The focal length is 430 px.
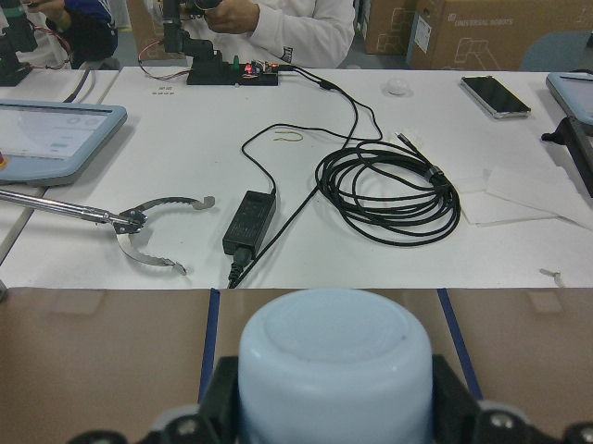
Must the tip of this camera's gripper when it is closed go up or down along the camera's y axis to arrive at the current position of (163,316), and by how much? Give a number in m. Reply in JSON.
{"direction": "down", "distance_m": 0.036}

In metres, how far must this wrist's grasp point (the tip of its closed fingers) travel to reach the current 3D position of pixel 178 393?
0.258

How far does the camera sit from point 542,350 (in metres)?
0.409

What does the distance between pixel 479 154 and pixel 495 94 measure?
0.223 m

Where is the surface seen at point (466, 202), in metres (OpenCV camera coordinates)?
(0.261, -0.031, 0.670)

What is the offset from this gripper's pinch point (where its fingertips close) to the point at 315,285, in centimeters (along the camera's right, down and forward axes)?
(1.0, 2.4, 39.2)

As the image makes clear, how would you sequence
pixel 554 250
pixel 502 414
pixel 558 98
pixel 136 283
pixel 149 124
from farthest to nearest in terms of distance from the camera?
1. pixel 558 98
2. pixel 149 124
3. pixel 554 250
4. pixel 136 283
5. pixel 502 414

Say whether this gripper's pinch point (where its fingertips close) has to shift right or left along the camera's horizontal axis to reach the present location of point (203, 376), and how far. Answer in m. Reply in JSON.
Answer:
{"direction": "left", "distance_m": 0.096}

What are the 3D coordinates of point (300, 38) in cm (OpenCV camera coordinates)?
(0.6, -48.8, 114.3)

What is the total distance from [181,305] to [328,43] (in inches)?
38.55

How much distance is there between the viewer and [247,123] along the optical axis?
82.4cm

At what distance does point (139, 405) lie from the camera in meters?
0.364

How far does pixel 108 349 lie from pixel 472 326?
348 mm

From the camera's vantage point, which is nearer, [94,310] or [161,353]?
[161,353]

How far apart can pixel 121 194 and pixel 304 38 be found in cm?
71.7

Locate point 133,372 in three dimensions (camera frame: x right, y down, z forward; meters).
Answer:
(-0.147, 0.135, 0.385)

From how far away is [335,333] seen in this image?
126mm

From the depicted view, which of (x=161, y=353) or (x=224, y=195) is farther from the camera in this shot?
(x=224, y=195)

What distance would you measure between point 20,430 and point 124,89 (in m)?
0.735

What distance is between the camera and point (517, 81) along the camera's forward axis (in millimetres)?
964

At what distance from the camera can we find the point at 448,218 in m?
0.642

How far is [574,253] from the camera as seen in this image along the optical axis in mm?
600

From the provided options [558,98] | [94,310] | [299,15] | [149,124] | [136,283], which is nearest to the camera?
[94,310]

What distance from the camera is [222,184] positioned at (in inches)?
27.23

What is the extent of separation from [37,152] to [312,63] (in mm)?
768

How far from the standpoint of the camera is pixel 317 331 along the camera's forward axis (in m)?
0.127

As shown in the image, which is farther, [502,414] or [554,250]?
[554,250]
